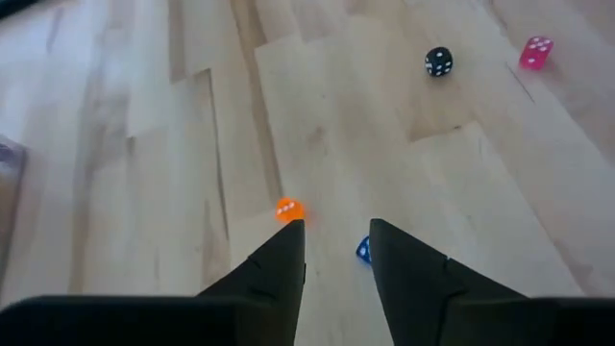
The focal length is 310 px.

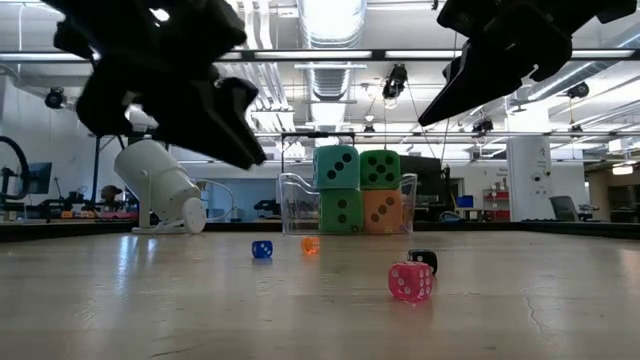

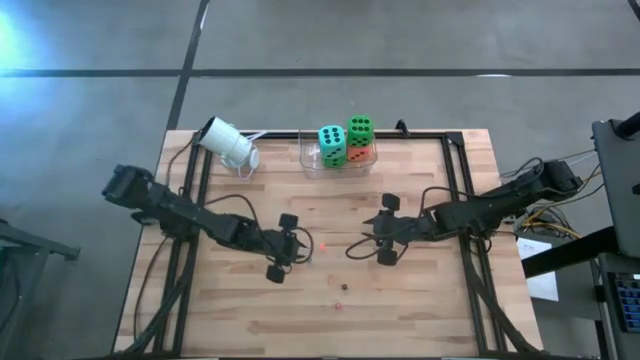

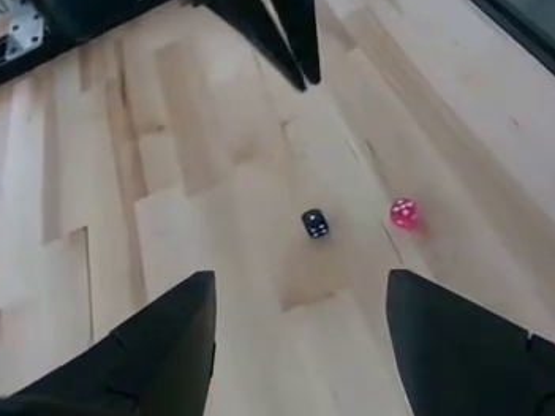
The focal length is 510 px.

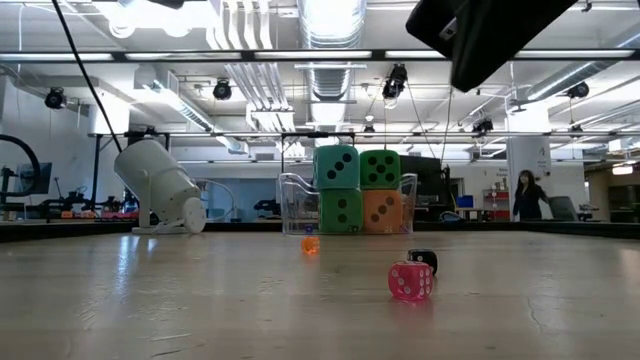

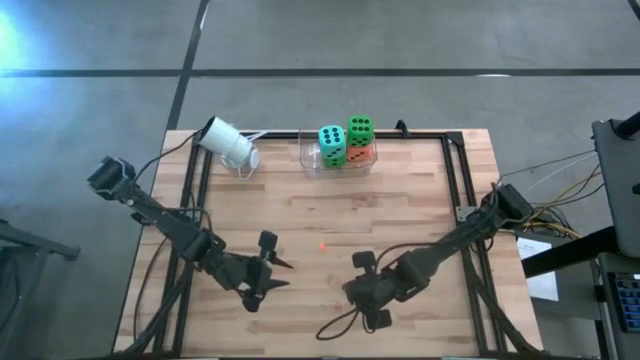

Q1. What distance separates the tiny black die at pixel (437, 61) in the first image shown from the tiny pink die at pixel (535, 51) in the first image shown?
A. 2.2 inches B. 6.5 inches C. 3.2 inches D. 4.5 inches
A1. A

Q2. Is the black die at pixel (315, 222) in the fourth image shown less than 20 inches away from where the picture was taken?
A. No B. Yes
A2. B

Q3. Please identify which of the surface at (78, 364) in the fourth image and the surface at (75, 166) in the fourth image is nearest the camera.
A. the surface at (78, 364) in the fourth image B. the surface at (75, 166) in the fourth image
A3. A

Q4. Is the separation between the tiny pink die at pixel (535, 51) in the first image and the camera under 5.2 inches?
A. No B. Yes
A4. A

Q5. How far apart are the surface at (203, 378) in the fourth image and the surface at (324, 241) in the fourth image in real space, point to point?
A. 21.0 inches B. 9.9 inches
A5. B

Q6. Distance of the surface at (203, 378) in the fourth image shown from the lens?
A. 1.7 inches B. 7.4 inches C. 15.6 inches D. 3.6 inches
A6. D

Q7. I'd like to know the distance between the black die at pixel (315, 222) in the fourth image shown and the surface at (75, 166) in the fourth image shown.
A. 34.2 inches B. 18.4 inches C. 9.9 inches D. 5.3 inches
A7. C

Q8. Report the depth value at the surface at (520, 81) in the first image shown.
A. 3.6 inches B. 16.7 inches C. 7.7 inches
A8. C

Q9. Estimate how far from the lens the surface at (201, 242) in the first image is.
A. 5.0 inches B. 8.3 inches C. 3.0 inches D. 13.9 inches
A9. B

